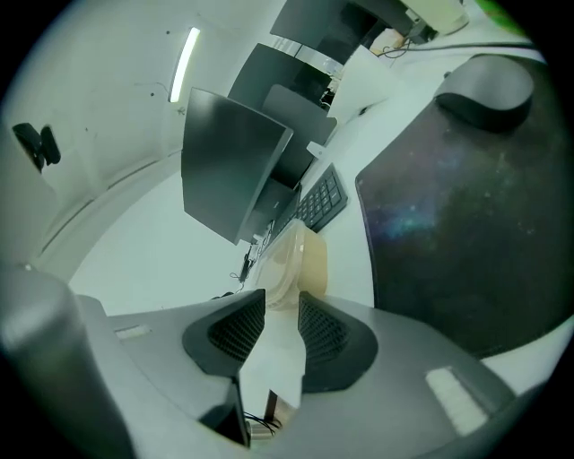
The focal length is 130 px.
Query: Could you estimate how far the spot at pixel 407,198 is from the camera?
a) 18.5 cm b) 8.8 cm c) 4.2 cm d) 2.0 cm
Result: b) 8.8 cm
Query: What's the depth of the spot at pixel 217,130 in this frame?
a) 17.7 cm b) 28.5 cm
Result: b) 28.5 cm
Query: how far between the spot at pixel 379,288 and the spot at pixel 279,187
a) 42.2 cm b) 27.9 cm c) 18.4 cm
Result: a) 42.2 cm
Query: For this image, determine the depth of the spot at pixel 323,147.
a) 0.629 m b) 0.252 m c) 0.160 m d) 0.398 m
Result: d) 0.398 m
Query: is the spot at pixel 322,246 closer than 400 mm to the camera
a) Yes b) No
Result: a) Yes
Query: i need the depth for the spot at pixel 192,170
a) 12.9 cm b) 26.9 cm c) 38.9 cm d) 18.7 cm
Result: c) 38.9 cm
